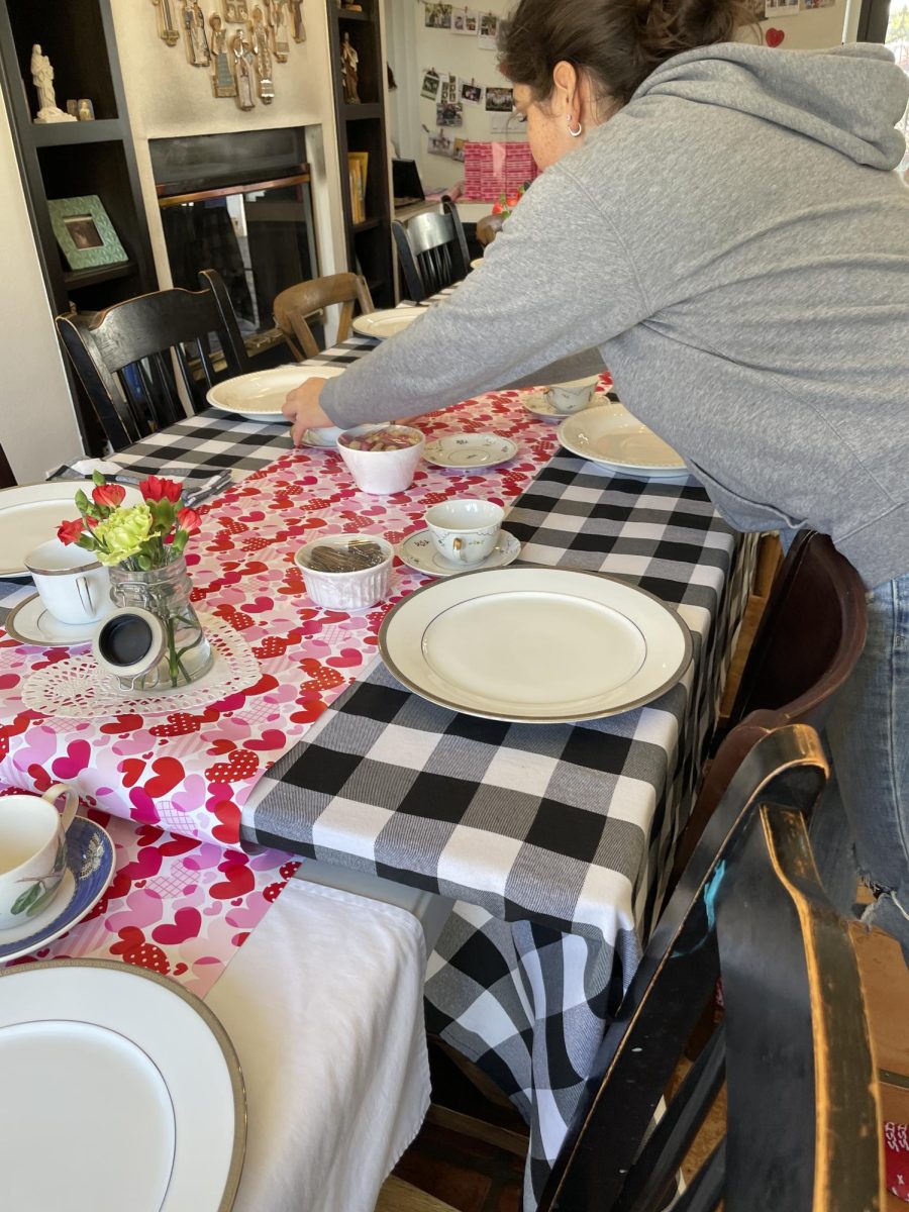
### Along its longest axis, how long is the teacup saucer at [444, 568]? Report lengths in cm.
12.6 cm

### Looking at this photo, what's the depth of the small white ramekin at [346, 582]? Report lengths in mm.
1184 mm

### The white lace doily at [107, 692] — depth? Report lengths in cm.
109.3 cm

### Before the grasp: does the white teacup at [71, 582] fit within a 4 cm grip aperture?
no

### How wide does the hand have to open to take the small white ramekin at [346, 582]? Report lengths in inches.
3.4 in

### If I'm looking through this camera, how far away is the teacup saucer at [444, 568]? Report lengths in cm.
125.1 cm

